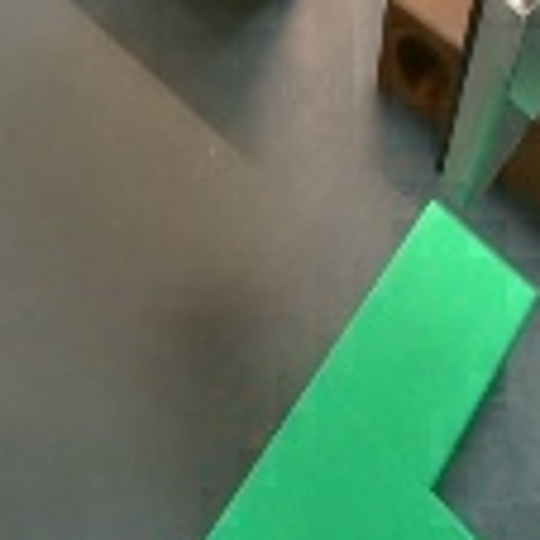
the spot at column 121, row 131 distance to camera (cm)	22.9
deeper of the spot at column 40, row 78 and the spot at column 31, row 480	spot at column 40, row 78
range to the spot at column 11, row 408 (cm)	19.8
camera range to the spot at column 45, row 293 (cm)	21.0
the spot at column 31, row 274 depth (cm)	21.2
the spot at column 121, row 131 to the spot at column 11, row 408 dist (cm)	7.0
